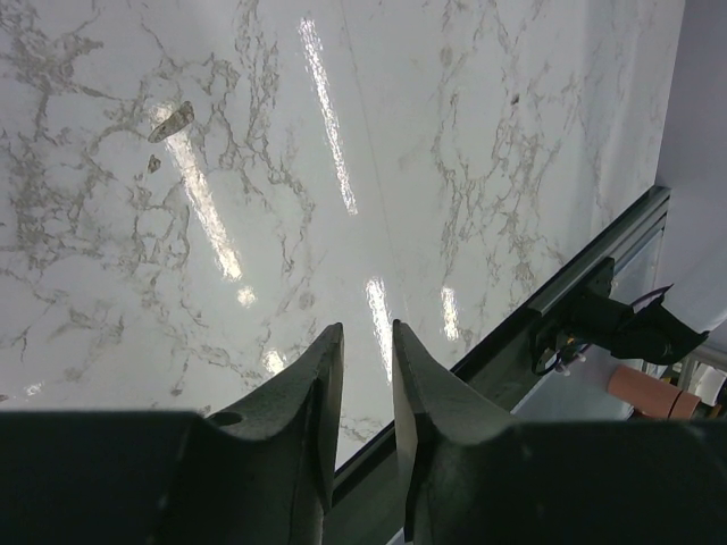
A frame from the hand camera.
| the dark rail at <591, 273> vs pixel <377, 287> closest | Pixel <377, 287> |
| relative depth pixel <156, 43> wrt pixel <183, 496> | 6.5 in |
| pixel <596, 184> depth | 21.0 in |
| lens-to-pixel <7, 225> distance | 7.1 in |
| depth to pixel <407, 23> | 11.0 in |
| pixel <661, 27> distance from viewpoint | 20.2 in |
